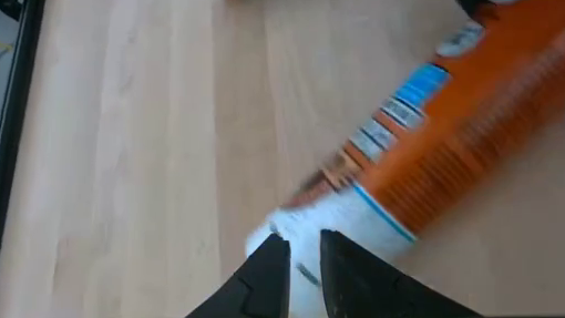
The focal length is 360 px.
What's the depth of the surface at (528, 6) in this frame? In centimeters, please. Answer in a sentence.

The surface at (528, 6) lies at roughly 12.5 centimeters from the camera.

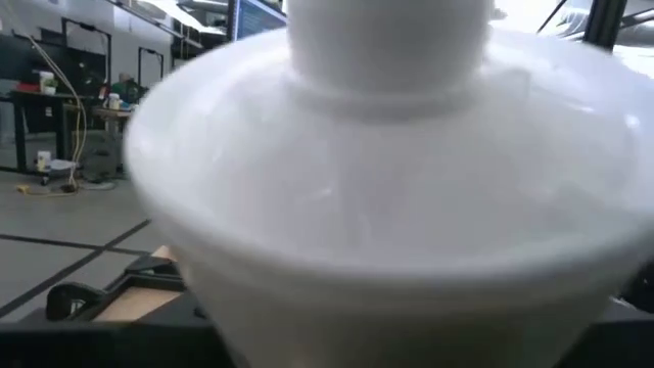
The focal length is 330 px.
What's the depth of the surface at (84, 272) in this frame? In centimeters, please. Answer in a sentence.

The surface at (84, 272) lies at roughly 213.3 centimeters from the camera.

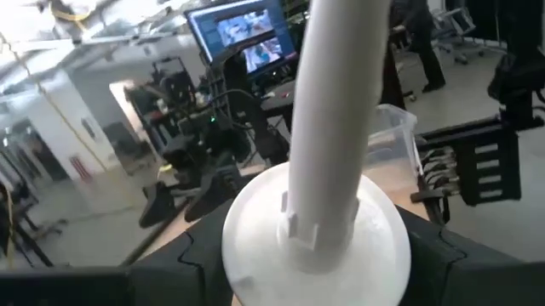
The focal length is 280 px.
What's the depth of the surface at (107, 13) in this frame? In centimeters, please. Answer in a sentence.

The surface at (107, 13) lies at roughly 430.8 centimeters from the camera.

